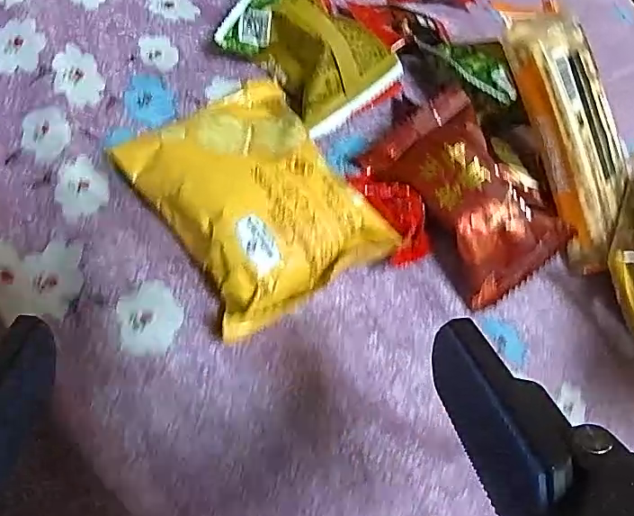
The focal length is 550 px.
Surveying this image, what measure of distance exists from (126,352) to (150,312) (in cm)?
1.4

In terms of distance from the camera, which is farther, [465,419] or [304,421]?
[304,421]

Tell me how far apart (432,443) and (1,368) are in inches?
5.25

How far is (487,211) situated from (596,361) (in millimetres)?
94

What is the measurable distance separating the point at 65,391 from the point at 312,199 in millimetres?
85

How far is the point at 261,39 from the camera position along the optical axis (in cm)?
19.4

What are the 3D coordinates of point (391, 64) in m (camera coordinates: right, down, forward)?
(0.031, -0.076, 0.211)

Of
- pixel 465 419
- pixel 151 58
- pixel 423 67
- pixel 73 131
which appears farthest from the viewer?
pixel 423 67

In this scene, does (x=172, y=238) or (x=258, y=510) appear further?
(x=172, y=238)

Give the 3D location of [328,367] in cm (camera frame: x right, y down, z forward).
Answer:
(0.4, 3.4, 16.9)

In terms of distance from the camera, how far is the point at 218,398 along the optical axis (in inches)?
5.90

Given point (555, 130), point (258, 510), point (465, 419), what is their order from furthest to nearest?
point (555, 130) → point (258, 510) → point (465, 419)

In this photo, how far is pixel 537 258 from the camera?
191mm

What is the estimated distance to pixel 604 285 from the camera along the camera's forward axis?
0.238 meters

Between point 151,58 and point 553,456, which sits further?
point 151,58

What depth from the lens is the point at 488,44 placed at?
0.745ft

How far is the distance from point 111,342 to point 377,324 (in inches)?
3.38

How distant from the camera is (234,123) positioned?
0.167 meters

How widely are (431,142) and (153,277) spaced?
0.362 feet

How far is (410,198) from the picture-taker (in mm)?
189

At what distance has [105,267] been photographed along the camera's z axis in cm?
15.0

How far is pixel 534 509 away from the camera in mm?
74

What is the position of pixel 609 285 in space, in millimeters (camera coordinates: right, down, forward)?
(141, 18, 240)
